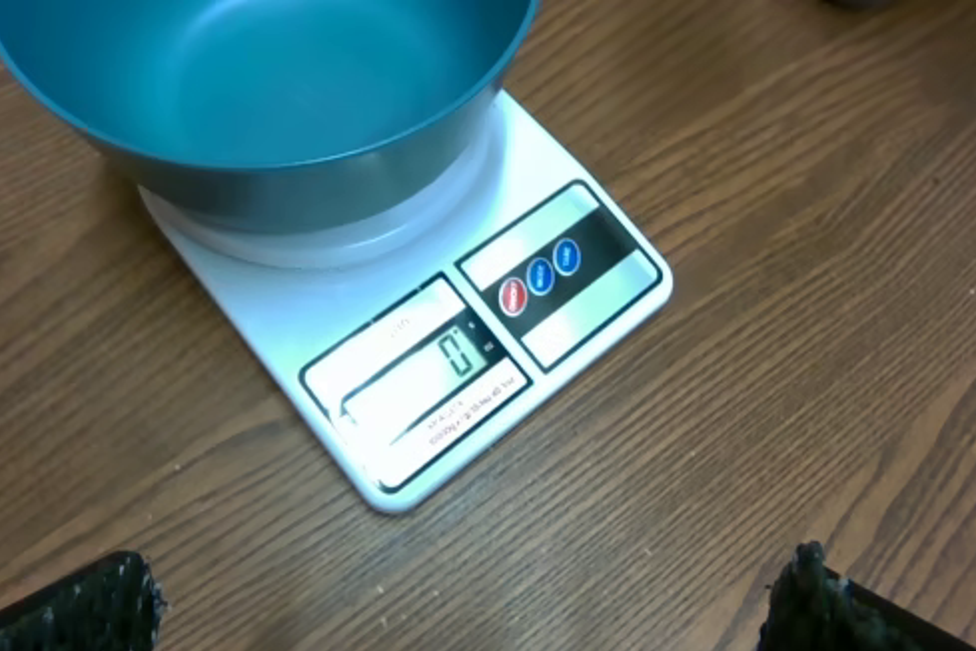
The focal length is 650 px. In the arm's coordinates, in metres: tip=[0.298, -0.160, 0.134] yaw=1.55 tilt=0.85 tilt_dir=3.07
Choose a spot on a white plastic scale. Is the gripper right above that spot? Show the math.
White plastic scale: at (416, 342)
Going straight down, the gripper lands at: (446, 612)
Error right in the picture ~ -0.014 m
Error up in the picture ~ 0.093 m
Picture right, in the arm's axes = (cos(yaw), sin(yaw)) = (cos(1.55), sin(1.55)) = (0.021, 1.000)
Picture up, in the arm's axes = (-sin(yaw), cos(yaw)) = (-1.000, 0.021)
Move = error right * picture right + error up * picture up = -0.014 * (0.021, 1.000) + 0.093 * (-1.000, 0.021) = (-0.093, -0.012) m
Target = tip + move = (0.298, -0.160) + (-0.093, -0.012) = (0.205, -0.172) m
Distance to move = sqrt((-0.093)**2 + (-0.012)**2) = 0.094 m
Lined up (within 0.02 m)? 0.094 >= 0.02, so no
